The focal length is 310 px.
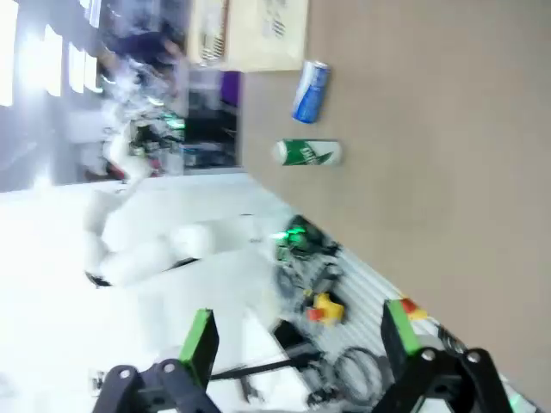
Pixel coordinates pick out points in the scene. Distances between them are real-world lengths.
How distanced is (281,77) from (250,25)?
0.22 meters

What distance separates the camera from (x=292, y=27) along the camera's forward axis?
2.097 ft

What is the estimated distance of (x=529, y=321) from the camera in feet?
0.95

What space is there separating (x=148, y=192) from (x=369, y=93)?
1544 mm

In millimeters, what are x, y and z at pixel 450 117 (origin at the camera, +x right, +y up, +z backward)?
(255, 137, -389)

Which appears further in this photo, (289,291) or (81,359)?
(81,359)

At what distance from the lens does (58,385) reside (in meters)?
1.61

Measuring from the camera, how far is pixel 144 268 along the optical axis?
2.792ft

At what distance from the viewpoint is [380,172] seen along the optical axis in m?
0.53

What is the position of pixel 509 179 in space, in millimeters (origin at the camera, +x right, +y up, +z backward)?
(300, 41, -319)

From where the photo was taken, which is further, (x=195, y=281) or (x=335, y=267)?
(x=195, y=281)

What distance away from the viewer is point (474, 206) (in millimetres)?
372

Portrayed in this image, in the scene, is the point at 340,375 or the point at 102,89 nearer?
the point at 340,375

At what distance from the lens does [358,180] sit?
1.935ft

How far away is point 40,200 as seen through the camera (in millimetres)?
1437

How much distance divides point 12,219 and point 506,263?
2095 mm

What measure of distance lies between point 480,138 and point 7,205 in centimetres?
206.2

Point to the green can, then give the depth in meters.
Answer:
(307, 154), 0.578 meters
